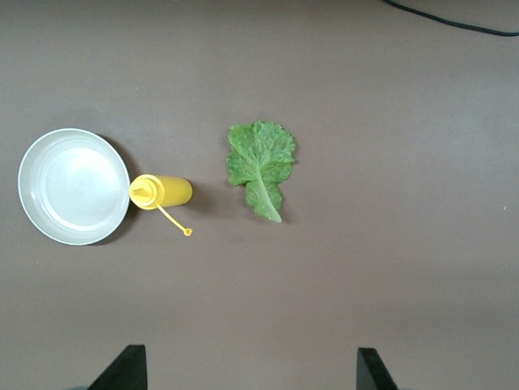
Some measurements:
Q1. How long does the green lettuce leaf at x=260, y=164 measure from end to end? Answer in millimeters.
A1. 156 millimeters

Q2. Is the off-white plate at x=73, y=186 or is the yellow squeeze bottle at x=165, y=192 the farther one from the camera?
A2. the off-white plate

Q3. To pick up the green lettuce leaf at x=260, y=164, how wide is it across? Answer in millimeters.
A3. 107 millimeters

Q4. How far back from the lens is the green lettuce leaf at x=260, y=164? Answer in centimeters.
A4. 59.2 centimeters

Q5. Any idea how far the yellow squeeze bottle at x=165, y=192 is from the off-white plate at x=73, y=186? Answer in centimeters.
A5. 24.9 centimeters

